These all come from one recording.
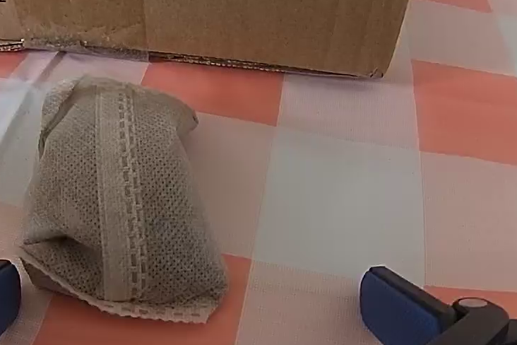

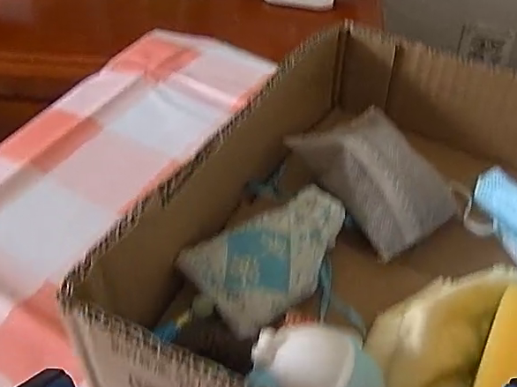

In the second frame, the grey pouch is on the right.
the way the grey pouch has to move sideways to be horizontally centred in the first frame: right.
